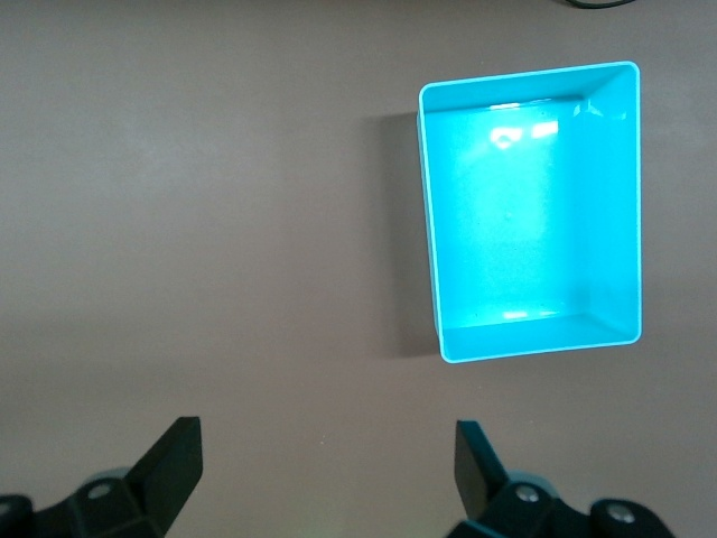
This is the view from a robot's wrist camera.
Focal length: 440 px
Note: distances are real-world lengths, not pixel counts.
Based on this photo, what's the distance between pixel (46, 492) and pixel (17, 448)? Reply in plain English.
Answer:
My estimate is 8.1 cm.
Tell me how far into the scene pixel (112, 419) sits, measured from the camera. Reply in plain English.
Answer:
Roughly 63.9 cm from the viewpoint.
Seen from the camera, which is farther off, pixel (17, 448) or pixel (427, 50)? Reply in plain English.
Answer:
Looks like pixel (17, 448).
How far is pixel (112, 419) away from pixel (657, 142)? Reply in plain English.
Answer:
I'd say 86.2 cm.
How far is pixel (638, 43) from me, looking through this camera? Reply in plain English.
Answer:
It's about 55.4 cm away.
